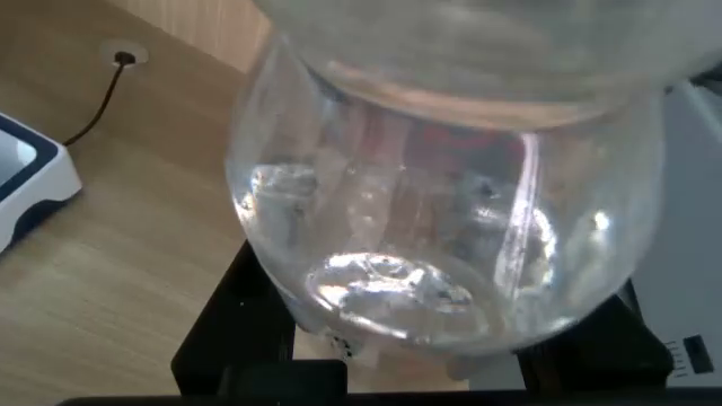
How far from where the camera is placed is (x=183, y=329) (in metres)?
0.376
